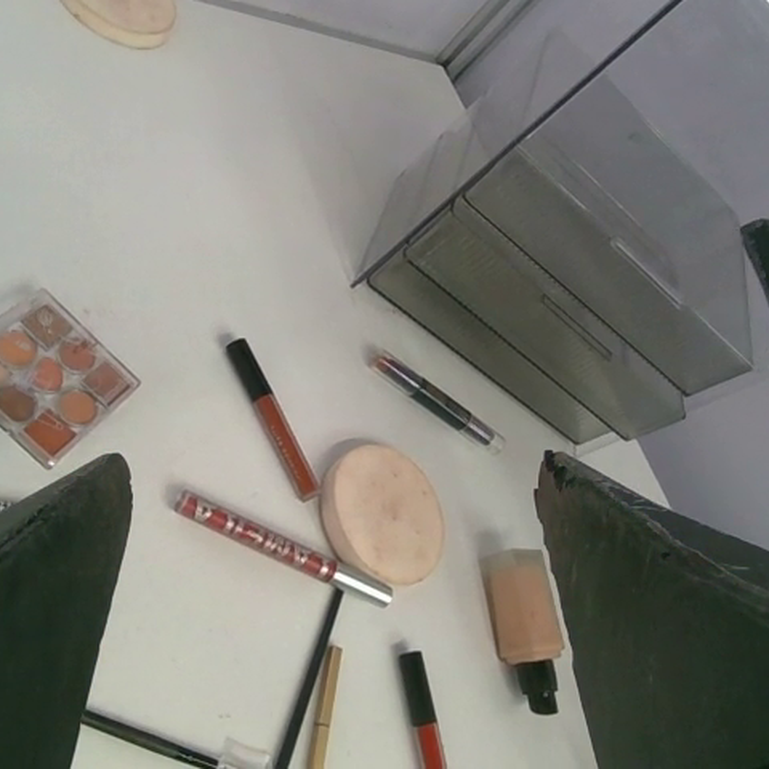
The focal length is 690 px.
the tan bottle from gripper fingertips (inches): 13.1
